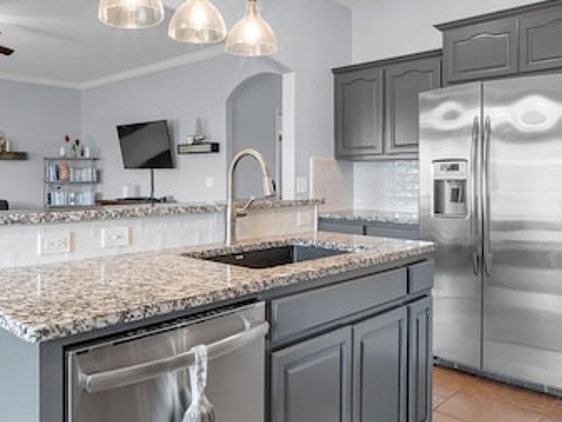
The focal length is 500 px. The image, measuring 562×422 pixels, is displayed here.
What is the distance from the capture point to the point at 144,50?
564 cm

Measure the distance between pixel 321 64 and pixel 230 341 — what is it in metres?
3.40

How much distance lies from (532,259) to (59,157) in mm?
6313

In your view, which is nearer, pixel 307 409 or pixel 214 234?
pixel 307 409

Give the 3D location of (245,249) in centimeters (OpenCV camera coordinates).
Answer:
(-17, 16, 223)

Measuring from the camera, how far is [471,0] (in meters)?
4.11

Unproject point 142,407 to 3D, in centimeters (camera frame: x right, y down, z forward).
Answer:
(-34, 47, 119)

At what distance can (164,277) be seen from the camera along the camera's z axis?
1.53 m

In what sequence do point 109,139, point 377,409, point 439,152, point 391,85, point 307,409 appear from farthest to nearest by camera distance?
point 109,139
point 391,85
point 439,152
point 377,409
point 307,409

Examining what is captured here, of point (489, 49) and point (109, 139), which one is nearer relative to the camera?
point (489, 49)

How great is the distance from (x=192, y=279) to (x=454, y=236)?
7.67 ft

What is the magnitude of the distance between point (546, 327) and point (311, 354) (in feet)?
6.65

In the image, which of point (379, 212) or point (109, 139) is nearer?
point (379, 212)

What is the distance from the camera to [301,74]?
161 inches

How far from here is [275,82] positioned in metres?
6.00

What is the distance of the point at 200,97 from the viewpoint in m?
5.93

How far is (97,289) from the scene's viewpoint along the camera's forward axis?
4.37 feet

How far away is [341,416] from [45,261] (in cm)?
116

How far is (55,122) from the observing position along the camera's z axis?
23.5 feet

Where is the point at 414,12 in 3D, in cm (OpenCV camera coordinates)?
(108, -166, 437)

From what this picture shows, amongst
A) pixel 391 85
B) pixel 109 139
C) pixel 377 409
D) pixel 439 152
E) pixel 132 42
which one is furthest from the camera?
pixel 109 139

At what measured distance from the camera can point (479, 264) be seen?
11.1 feet

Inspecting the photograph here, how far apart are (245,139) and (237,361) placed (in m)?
4.81
